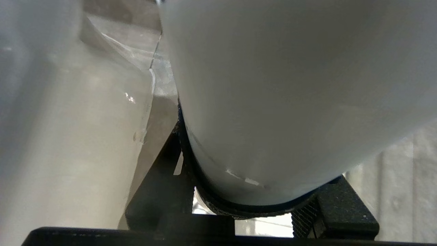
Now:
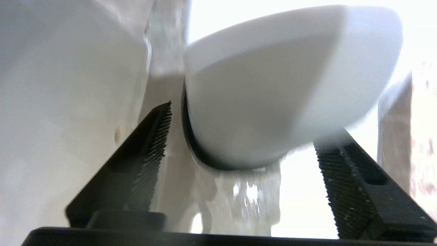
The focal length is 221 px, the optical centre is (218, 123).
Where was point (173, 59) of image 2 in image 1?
[170, 84]
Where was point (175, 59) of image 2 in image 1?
[172, 85]
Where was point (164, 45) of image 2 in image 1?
[164, 75]
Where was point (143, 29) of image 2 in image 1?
[149, 63]
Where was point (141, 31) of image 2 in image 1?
[148, 65]
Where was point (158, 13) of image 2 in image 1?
[159, 52]
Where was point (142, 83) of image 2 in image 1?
[149, 102]
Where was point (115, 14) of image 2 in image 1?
[129, 53]
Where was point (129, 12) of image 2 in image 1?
[139, 51]
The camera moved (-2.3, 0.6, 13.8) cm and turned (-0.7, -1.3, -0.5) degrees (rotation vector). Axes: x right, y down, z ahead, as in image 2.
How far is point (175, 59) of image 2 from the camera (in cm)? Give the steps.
Match in image 1: (172, 85)
Lens distortion: small
Without the rotation = (172, 85) rotated by (0.7, 1.3, 0.5) degrees = (177, 82)
Parallax in y = 82 - 59 = 23 px
Pixels from centre = 82 - 123 = -41 px
Depth = (focal length * move down - pixels from centre * move ahead) / parallax = (221 * 0.6 - (-41) * 13.8) / 23 = (132.6 - (-565.8)) / 23 = 698.4 / 23 = 30.4 cm
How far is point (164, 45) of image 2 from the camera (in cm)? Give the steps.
Match in image 1: (164, 75)
Lens distortion: small
Without the rotation = (164, 75) rotated by (0.7, 1.3, 0.5) degrees = (170, 72)
Parallax in y = 72 - 45 = 27 px
Pixels from centre = 72 - 123 = -51 px
Depth = (focal length * move down - pixels from centre * move ahead) / parallax = (221 * 0.6 - (-51) * 13.8) / 27 = (132.6 - (-703.8)) / 27 = 836.4 / 27 = 31.0 cm
